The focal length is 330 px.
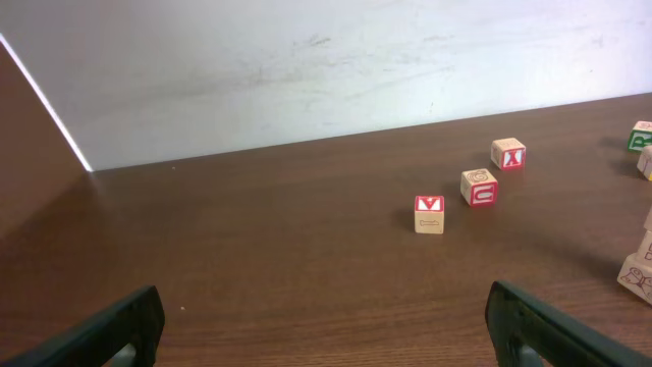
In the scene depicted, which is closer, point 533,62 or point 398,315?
point 398,315

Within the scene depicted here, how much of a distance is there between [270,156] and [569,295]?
474 millimetres

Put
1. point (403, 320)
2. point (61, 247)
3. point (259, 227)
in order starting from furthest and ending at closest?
point (61, 247) → point (259, 227) → point (403, 320)

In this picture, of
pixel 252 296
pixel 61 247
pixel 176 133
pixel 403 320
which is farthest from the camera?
pixel 176 133

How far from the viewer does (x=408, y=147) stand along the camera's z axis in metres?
0.548

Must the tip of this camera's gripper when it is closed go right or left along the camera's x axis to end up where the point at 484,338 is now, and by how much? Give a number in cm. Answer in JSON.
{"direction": "right", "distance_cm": 12.4}

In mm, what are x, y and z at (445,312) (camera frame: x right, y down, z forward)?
(102, 109, 280)

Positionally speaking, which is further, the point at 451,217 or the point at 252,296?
the point at 451,217

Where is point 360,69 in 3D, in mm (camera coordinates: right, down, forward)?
(59, -199, 574)

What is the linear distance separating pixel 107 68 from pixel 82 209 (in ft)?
0.828

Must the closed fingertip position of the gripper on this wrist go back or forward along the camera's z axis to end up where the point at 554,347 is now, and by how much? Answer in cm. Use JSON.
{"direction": "back", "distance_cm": 2.8}

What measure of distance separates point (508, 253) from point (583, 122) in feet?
1.132

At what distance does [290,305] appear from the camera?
31.3 centimetres

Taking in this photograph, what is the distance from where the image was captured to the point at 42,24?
0.552 meters

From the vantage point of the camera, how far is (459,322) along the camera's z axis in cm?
27.0

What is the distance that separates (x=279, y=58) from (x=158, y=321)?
54.1 centimetres

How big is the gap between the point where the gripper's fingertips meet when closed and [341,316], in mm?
216

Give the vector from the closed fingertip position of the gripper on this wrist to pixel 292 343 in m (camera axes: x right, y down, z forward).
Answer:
(-0.027, 0.101, 0.184)

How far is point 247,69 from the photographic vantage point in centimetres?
58.0

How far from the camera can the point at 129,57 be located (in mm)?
575

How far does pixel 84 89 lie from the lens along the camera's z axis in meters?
0.608

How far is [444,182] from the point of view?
1.457 ft

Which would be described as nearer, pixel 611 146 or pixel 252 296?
pixel 252 296

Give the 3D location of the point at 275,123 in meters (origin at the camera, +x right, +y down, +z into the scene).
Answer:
(-0.097, -0.116, 0.631)

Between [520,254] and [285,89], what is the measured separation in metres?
0.450

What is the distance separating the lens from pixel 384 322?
28.1 cm

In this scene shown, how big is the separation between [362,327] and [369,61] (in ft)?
1.446
